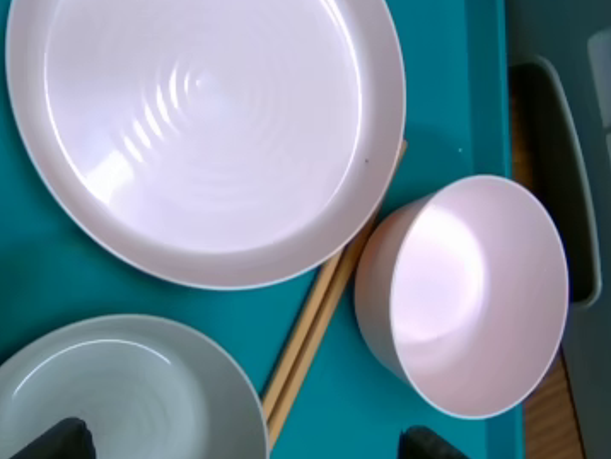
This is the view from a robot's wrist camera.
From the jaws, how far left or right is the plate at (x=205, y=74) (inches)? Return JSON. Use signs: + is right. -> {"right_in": -0.7}
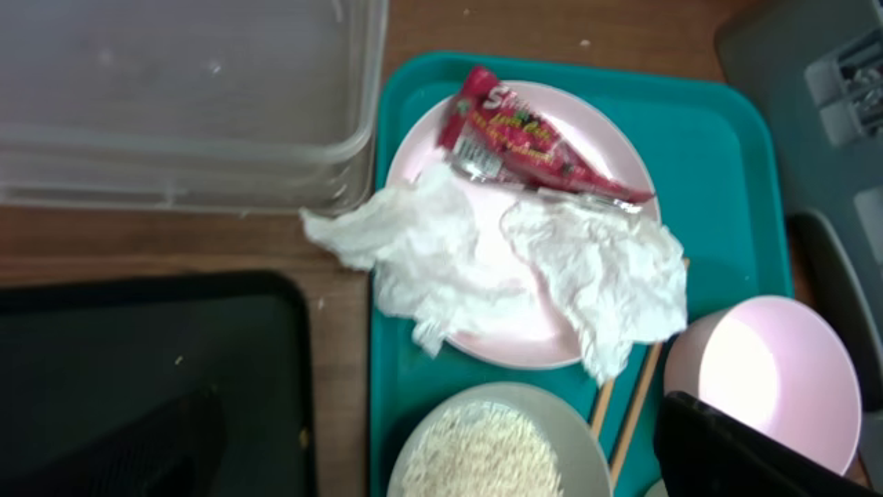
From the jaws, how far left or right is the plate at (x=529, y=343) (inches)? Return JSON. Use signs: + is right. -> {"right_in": 2.1}
